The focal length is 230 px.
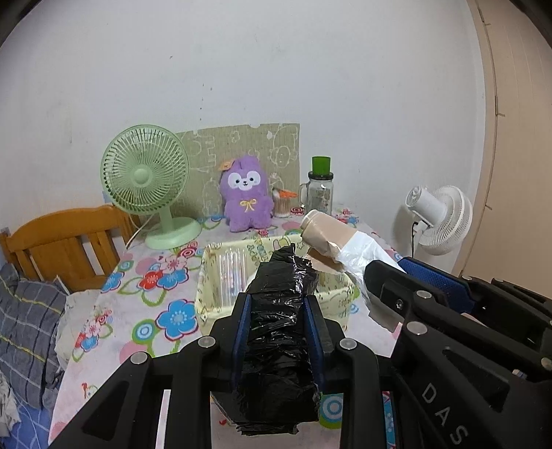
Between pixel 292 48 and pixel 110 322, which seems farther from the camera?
pixel 292 48

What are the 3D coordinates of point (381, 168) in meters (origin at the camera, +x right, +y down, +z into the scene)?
(0.400, -0.219, 0.776)

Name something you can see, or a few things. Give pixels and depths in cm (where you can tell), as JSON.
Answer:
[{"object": "pale yellow storage box", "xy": [208, 300]}, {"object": "wooden headboard", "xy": [64, 242]}, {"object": "green desk fan", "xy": [144, 176], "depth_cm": 41.6}, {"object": "green lid", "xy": [321, 165], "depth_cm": 59.3}, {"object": "black plastic bag roll", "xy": [281, 315], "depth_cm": 10.5}, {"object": "purple plush toy", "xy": [245, 196], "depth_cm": 60.1}]

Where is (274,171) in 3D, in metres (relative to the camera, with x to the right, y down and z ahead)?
(-0.003, -0.170, 0.713)

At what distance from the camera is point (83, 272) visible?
2.188 feet

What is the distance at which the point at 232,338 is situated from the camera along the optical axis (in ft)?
0.240

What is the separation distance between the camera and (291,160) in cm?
70.6

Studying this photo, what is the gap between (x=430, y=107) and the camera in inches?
27.61

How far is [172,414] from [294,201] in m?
0.721

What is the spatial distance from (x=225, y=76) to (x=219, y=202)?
40.6 cm

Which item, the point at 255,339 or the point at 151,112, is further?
the point at 151,112

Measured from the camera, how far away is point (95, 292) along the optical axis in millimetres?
482

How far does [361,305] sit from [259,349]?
1.025 ft

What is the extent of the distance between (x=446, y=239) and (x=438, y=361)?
0.812 metres

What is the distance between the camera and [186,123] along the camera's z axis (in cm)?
59.1

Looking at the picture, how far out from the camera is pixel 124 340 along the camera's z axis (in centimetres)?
27.9

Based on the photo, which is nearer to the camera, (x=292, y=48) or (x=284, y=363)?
(x=284, y=363)

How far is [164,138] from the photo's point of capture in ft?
1.367
